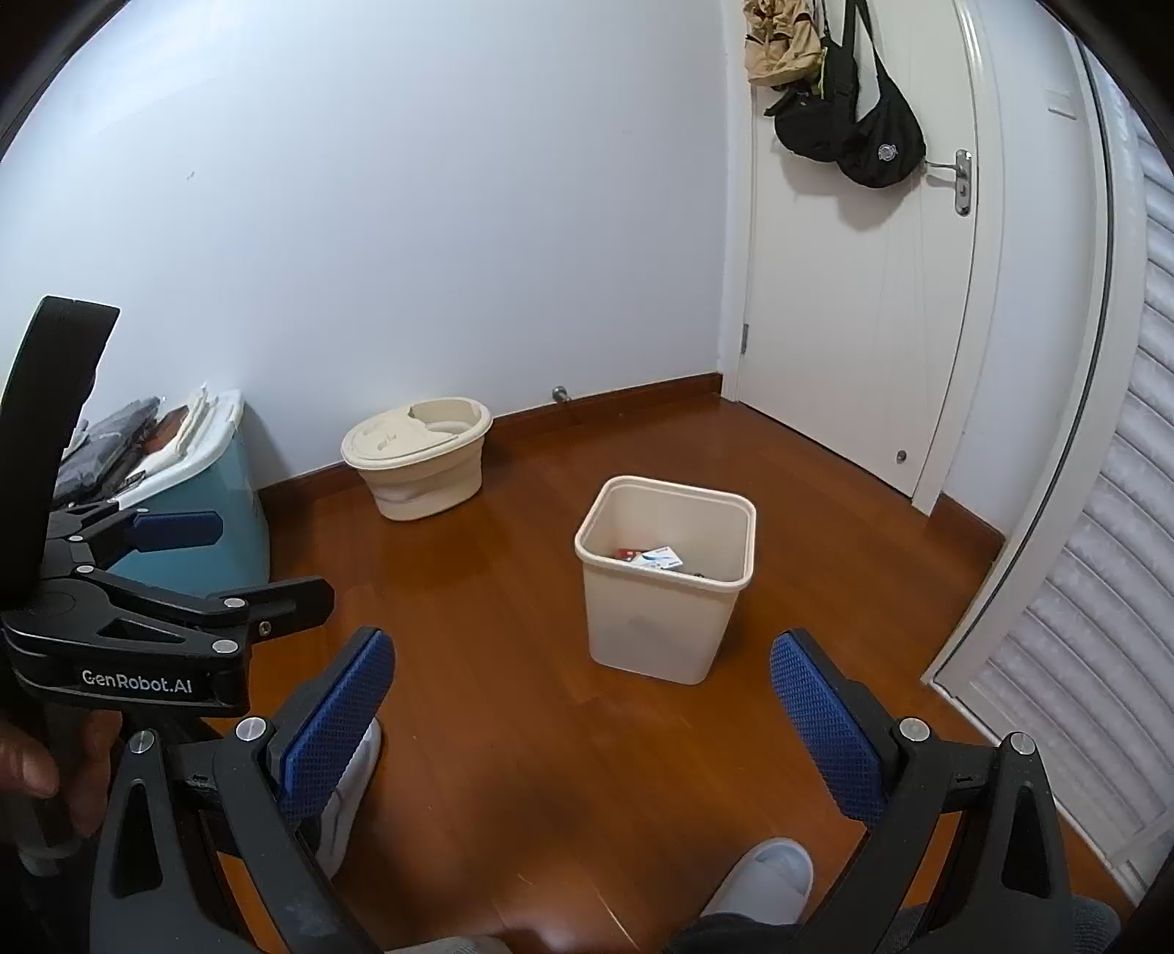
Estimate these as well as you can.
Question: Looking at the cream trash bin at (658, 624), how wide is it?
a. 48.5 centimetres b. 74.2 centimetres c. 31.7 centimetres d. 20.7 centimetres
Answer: d

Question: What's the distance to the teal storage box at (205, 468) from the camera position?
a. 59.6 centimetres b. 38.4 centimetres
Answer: a

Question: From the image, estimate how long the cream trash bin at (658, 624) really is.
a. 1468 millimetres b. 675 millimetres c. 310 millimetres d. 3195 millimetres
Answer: c

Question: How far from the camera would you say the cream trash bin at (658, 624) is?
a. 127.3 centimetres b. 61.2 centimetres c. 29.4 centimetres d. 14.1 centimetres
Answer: b

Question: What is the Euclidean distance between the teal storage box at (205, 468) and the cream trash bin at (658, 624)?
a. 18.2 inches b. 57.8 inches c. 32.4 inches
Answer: c

